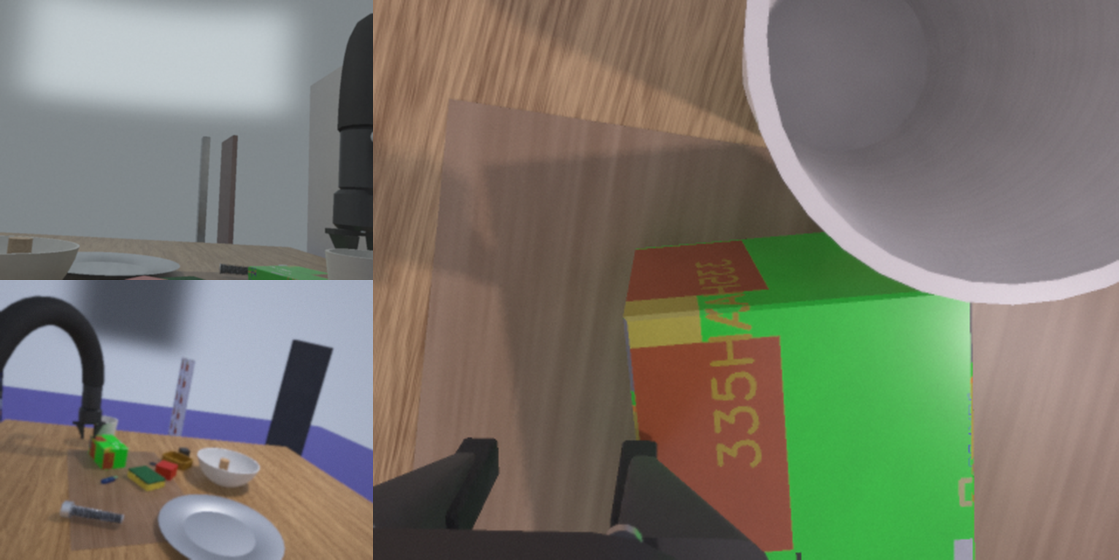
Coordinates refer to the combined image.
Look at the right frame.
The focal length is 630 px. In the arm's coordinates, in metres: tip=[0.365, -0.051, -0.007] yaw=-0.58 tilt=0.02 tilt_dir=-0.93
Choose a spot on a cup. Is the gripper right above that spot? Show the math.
Cup: pixel (954, 64)
Where the gripper would land: (593, 344)
Offset right in the picture ≈ 0.095 m
Offset up in the picture ≈ 0.083 m
Picture right, in the arm's axes = (cos(yaw), sin(yaw)) = (cos(-0.58), sin(-0.58)) = (0.836, -0.548)
Picture up, in the arm's axes = (-sin(yaw), cos(yaw)) = (0.548, 0.836)
Move = offset right × picture right + offset up × picture up = 0.095 × (0.836, -0.548) + 0.083 × (0.548, 0.836) = (0.125, 0.017) m
New position = tip + move = (0.365, -0.051) + (0.125, 0.017) = (0.490, -0.034) m
Length of the move = √(0.125² + 0.017²) = 0.126 m
Lined up (within 0.02 m)? 0.126 ≥ 0.02, so no
